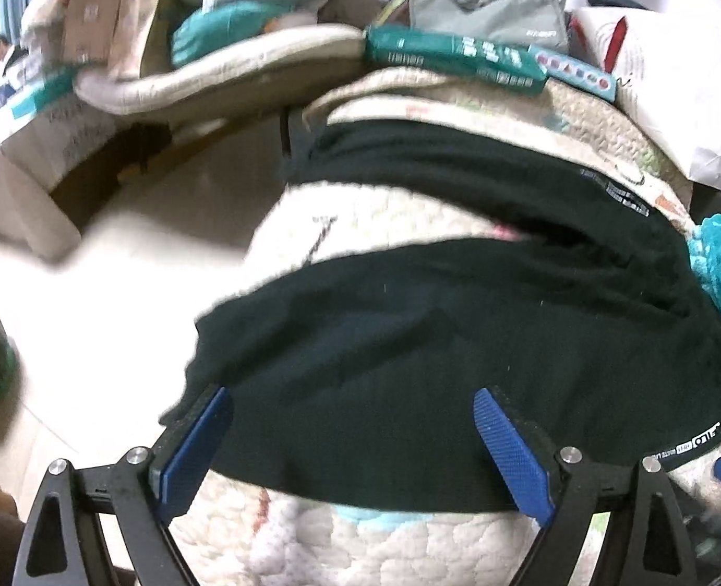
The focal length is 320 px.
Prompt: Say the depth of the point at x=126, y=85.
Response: The point at x=126, y=85 lies at roughly 43.4 cm from the camera.

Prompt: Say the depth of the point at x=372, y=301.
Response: The point at x=372, y=301 lies at roughly 19.9 cm from the camera.

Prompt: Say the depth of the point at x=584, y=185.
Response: The point at x=584, y=185 lies at roughly 30.0 cm from the camera.

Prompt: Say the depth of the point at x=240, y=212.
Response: The point at x=240, y=212 lies at roughly 80.3 cm from the camera.

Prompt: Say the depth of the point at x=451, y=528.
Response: The point at x=451, y=528 lies at roughly 12.4 cm from the camera.

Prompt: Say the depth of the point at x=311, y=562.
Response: The point at x=311, y=562 lies at roughly 11.3 cm from the camera.

